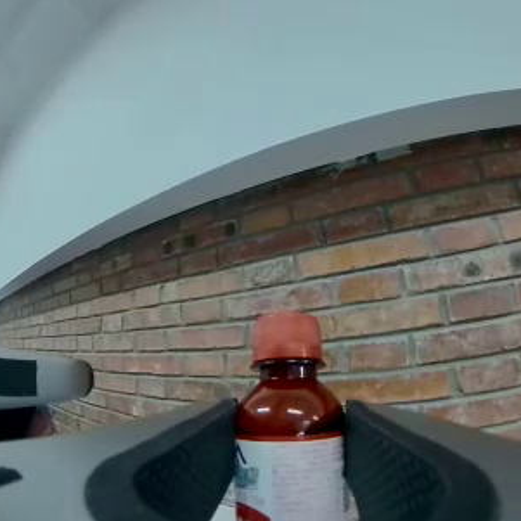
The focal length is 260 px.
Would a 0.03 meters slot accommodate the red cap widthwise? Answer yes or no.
Yes.

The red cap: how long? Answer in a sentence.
Measured along its longest side, the red cap is about 0.027 meters.

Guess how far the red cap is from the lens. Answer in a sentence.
Looking through the camera, the red cap is about 0.103 meters away.

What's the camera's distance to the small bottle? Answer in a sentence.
In camera coordinates, the small bottle has a depth of 0.083 meters.

